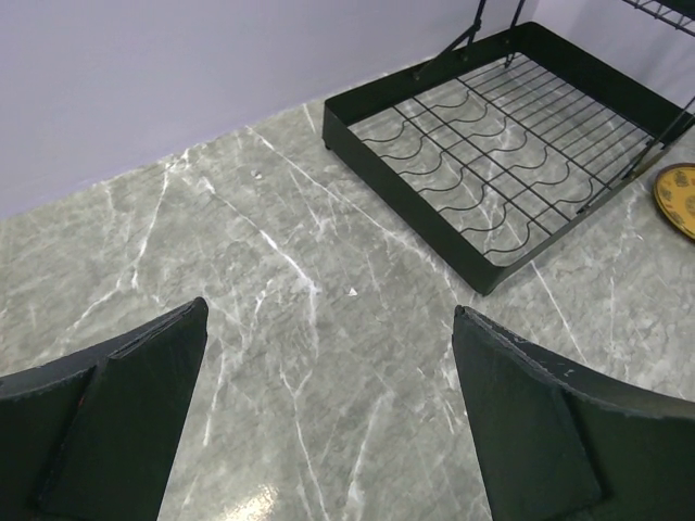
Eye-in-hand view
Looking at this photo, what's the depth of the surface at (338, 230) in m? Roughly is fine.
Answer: around 0.49 m
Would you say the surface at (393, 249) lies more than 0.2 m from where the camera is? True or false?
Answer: true
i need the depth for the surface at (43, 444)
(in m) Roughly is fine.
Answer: around 0.07 m
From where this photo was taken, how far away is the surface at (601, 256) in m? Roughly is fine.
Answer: around 0.50 m
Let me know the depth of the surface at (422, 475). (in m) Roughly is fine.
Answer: around 0.35 m
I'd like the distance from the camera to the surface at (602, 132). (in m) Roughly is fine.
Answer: around 0.61 m
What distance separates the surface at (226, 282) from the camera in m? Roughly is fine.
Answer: around 0.44 m
